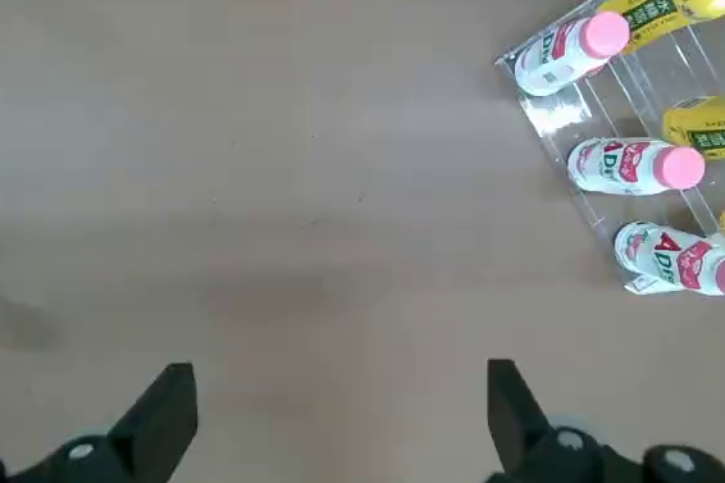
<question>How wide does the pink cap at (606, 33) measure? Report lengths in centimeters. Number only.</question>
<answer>4.2</answer>
